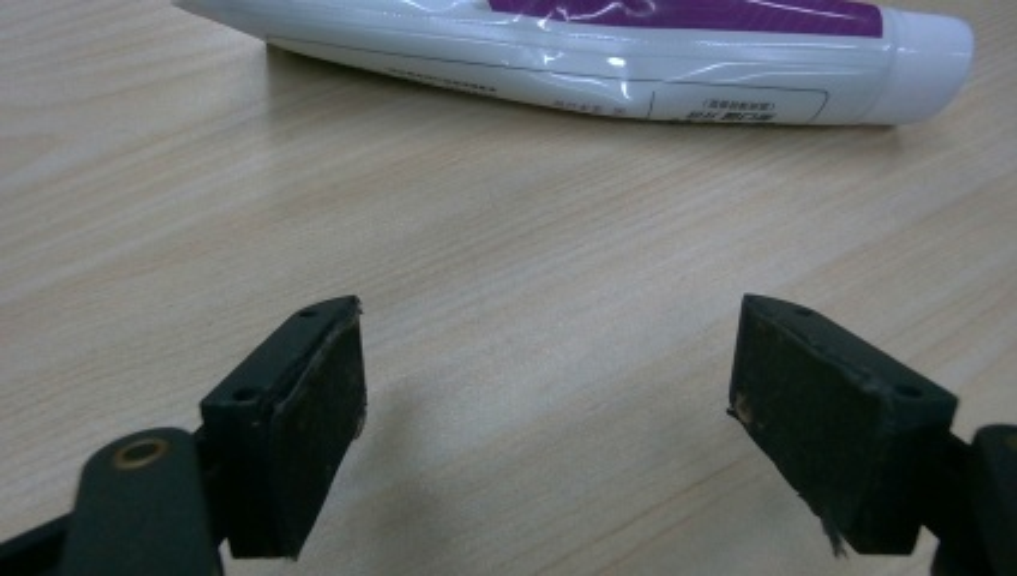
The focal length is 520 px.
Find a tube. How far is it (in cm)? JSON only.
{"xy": [600, 54], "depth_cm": 14.2}
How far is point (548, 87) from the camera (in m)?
0.15
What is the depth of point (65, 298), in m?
0.13
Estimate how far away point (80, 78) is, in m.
0.16
